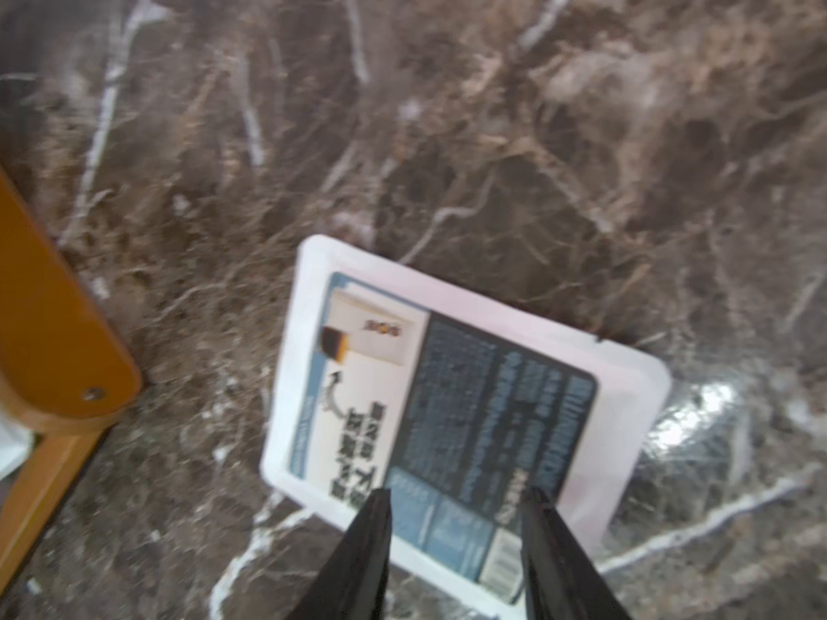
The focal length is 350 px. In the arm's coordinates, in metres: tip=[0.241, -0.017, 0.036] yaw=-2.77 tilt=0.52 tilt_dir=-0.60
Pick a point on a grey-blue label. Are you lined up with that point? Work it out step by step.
Grey-blue label: pixel (444, 387)
Going straight down, the gripper lands at: (473, 475)
Error right in the image ≈ -0.010 m
Error up in the image ≈ 0.026 m
Image right, in the arm's axes = (cos(yaw), sin(yaw)) = (cos(-2.77), sin(-2.77)) = (-0.932, -0.363)
Image up, in the arm's axes = (-sin(yaw), cos(yaw)) = (0.363, -0.932)
Move = error right × image right + error up × image up = -0.010 × (-0.932, -0.363) + 0.026 × (0.363, -0.932) = (0.019, -0.021) m
Goal = tip + move = (0.241, -0.017) + (0.019, -0.021) = (0.260, -0.038) m
Length of the move = √(0.019² + (-0.021)²) = 0.028 m
Lined up (within 0.02 m)? 0.028 ≥ 0.02, so no
